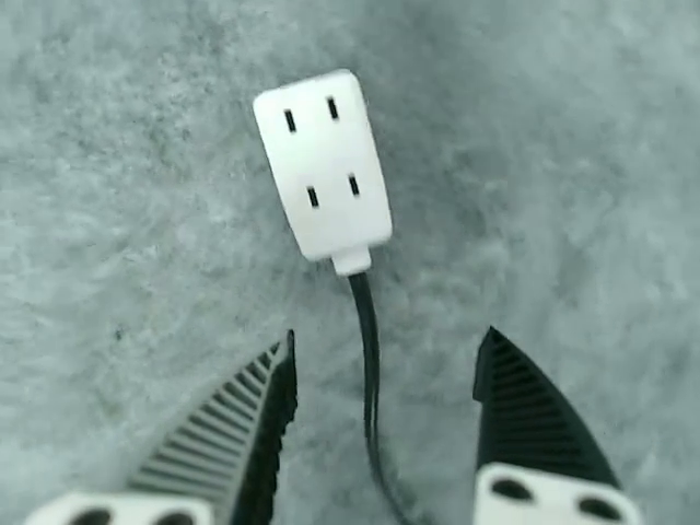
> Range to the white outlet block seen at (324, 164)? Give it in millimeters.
approx. 124mm
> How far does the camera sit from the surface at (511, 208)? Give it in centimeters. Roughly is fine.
approx. 14cm
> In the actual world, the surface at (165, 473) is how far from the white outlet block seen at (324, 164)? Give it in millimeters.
approx. 77mm
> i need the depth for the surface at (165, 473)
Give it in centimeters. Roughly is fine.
approx. 8cm
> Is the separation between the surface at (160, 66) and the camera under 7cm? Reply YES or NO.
NO
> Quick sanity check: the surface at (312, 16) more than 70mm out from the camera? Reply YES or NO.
YES
